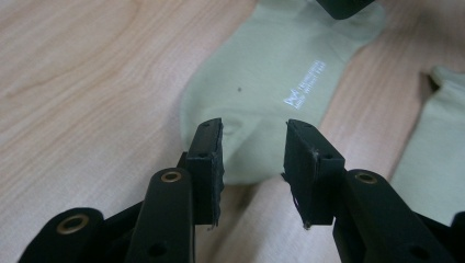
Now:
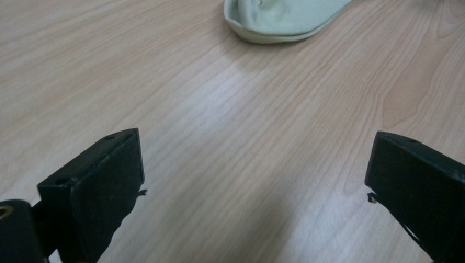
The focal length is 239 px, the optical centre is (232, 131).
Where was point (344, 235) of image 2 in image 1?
out of view
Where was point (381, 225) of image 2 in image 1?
out of view
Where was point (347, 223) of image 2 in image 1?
out of view
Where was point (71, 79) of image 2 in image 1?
out of view
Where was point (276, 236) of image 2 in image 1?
out of view
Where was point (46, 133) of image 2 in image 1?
out of view
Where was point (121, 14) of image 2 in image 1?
[19, 150]
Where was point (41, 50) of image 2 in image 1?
out of view
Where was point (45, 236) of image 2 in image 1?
on the gripper
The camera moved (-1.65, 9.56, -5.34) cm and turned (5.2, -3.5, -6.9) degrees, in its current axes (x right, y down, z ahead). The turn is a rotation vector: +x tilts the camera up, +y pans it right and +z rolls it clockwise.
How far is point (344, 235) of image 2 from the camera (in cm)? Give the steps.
Same point in image 1: out of view, so can't triangulate
Estimated depth: about 12.6 cm
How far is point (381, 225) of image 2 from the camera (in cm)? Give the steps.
Same point in image 1: out of view, so can't triangulate
Estimated depth: about 13.1 cm
